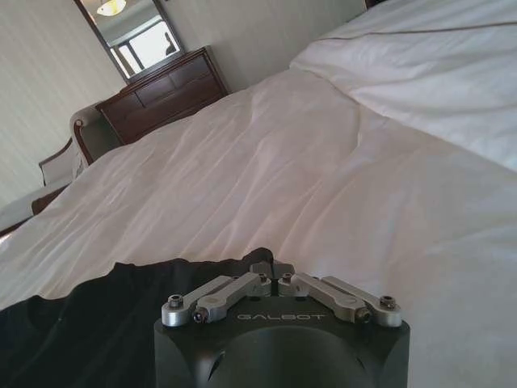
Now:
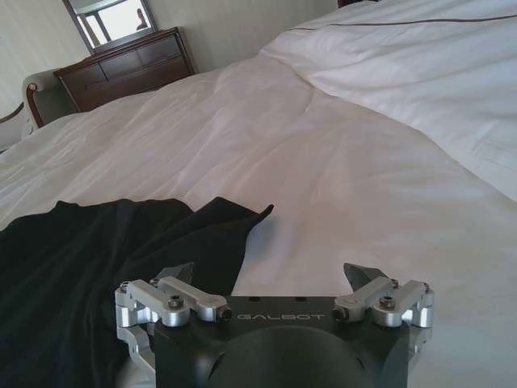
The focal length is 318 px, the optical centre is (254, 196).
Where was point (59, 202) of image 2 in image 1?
[116, 264]
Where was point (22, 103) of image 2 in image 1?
[70, 139]
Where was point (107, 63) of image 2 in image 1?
[143, 91]
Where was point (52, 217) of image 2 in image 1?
[111, 281]
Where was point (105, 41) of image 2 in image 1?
[139, 70]
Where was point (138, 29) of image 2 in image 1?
[168, 54]
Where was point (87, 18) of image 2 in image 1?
[120, 49]
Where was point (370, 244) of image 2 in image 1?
[486, 341]
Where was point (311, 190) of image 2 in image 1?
[389, 253]
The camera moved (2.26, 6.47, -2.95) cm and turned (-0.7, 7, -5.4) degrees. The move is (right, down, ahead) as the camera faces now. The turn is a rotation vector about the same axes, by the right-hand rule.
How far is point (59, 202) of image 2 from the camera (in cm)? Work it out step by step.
Same point in image 1: (116, 264)
Lens distortion: small
Corrected for the turn = (116, 264) rotated by (0.7, -7, 5.4) degrees = (61, 248)
Disparity in y = 248 − 202 = 46 px
Pixels from centre = 248 − 196 = 52 px
Depth = (focal length × move down − pixels from centre × move ahead) ÷ disparity = (318 × 6.47 − 52 × (-2.95)) ÷ 46 = (2057.46 − (-153.4)) ÷ 46 = 2210.86 ÷ 46 = 48.1 cm
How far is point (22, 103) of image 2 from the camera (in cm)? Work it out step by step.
Same point in image 1: (70, 139)
Lens distortion: small
Corrected for the turn = (70, 139) rotated by (0.7, -7, 5.4) degrees = (21, 110)
Disparity in y = 110 − 103 = 7 px, too small to triangulate
Estimated depth ≈ 314.7 cm
